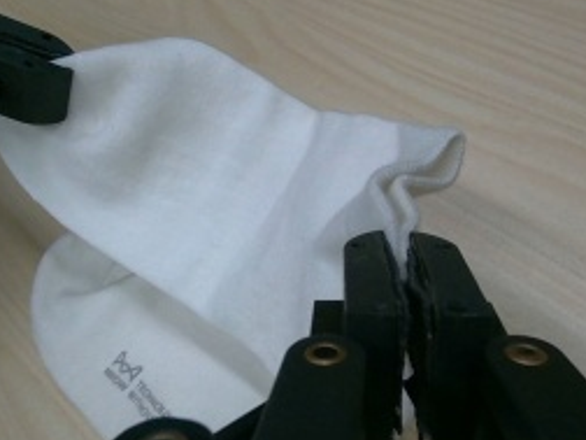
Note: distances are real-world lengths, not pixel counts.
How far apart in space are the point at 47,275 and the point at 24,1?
21.2 centimetres

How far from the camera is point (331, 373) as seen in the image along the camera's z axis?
0.07 meters

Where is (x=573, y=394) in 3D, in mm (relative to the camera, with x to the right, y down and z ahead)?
(35, 22, 59)

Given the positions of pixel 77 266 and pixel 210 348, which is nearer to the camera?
pixel 210 348

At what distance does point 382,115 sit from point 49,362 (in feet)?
0.55

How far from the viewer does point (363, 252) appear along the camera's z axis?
0.10 metres

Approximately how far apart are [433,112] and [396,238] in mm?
116

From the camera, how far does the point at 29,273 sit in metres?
0.23

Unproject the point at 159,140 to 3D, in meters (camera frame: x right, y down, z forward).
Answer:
(-0.046, -0.028, 0.186)

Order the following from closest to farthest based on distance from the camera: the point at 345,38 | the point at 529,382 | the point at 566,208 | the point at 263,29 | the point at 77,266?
the point at 529,382
the point at 566,208
the point at 77,266
the point at 345,38
the point at 263,29

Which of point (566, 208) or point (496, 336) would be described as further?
point (566, 208)

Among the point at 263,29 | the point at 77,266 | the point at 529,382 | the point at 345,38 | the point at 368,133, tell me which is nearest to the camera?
the point at 529,382

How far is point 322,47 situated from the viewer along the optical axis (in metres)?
0.25

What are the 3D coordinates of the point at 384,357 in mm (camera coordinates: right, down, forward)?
(14, 21, 76)

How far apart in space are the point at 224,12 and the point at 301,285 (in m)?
0.19

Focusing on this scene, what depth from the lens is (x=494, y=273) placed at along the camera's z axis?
0.548 feet

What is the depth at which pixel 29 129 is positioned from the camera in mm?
190

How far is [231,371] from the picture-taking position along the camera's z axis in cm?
17.6

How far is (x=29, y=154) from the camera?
0.633 ft

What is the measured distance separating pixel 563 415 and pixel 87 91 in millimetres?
175

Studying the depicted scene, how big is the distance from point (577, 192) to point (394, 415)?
0.14 meters

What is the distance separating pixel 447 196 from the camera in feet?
0.61

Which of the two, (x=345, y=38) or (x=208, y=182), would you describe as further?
(x=345, y=38)
